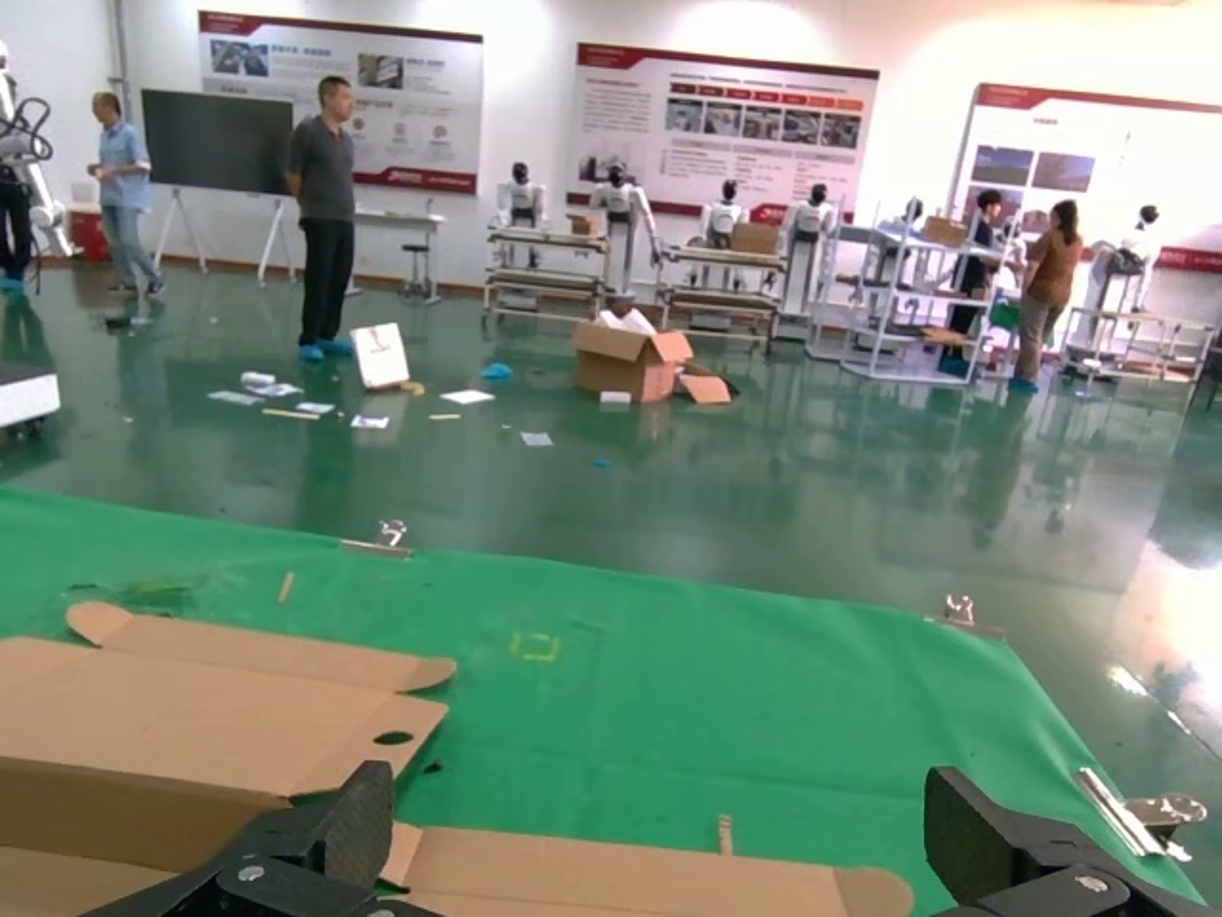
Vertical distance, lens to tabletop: 354 millimeters
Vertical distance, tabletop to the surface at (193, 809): 40 millimeters
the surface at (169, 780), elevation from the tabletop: 51 millimeters
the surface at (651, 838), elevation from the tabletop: 0 millimeters
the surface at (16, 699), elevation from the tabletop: 37 millimeters
